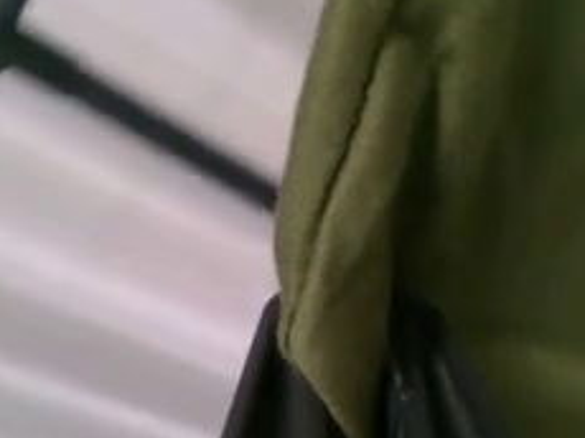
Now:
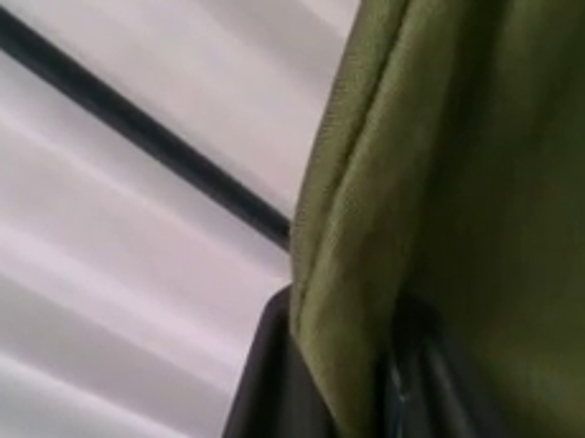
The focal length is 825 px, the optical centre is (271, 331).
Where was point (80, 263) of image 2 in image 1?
[165, 299]
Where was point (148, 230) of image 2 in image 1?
[230, 261]
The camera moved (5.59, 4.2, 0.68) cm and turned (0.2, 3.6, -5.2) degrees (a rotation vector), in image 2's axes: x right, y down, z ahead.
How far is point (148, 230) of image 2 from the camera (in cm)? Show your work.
Same point in image 1: (230, 261)
Lens distortion: small
With the camera's turn undone = (230, 261) rotated by (-0.2, -3.6, 5.2) degrees = (184, 258)
Parallax in x = 184 - 148 = 36 px
Pixels from centre = 184 - 271 = -87 px
Depth = (focal length * move right - pixels from centre * move ahead) / parallax = (825 * 5.59 - (-87) * 0.68) / 36 = (4611.75 - (-59.16)) / 36 = 4670.91 / 36 = 129.7 cm
